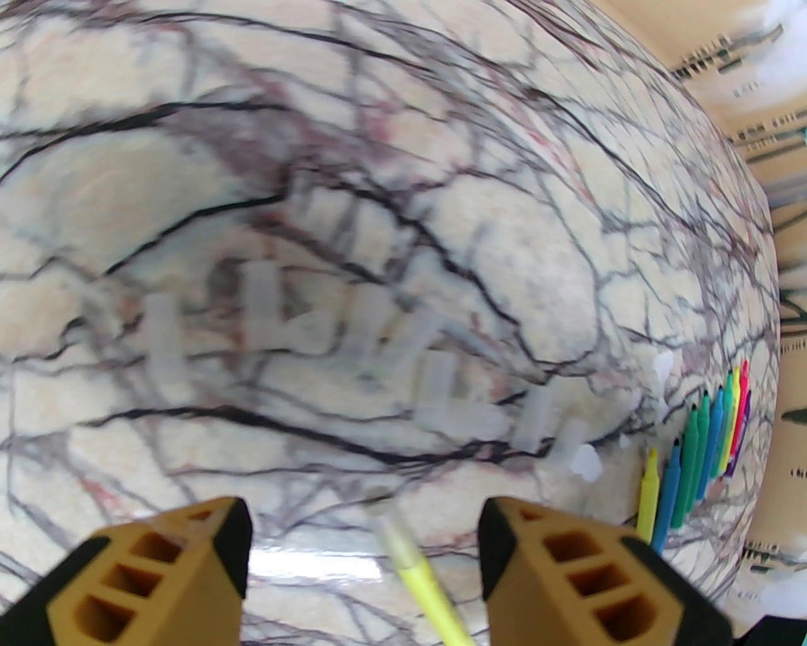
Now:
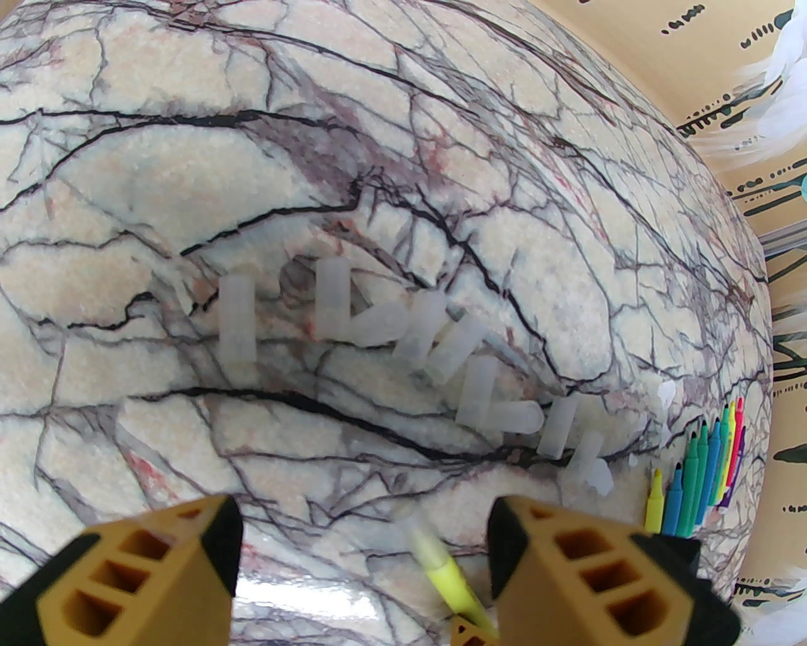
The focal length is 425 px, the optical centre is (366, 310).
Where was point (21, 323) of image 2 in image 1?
out of view
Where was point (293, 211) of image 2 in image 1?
[217, 210]
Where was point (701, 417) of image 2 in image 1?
[702, 387]
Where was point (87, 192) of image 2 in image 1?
[15, 221]
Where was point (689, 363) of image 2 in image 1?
[689, 329]
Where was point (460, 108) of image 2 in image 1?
[411, 66]
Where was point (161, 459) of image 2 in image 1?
[112, 481]
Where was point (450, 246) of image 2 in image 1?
[400, 227]
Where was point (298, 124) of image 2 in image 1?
[221, 110]
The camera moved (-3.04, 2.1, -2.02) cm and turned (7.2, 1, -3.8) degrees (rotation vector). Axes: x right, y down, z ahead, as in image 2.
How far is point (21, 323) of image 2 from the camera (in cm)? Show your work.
Match in image 1: out of view, so can't triangulate
Estimated depth ≈ 13.8 cm
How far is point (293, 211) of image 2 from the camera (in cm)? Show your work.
Match in image 1: (217, 210)
Lens distortion: too large to triangulate
Estimated depth ≈ 19.3 cm
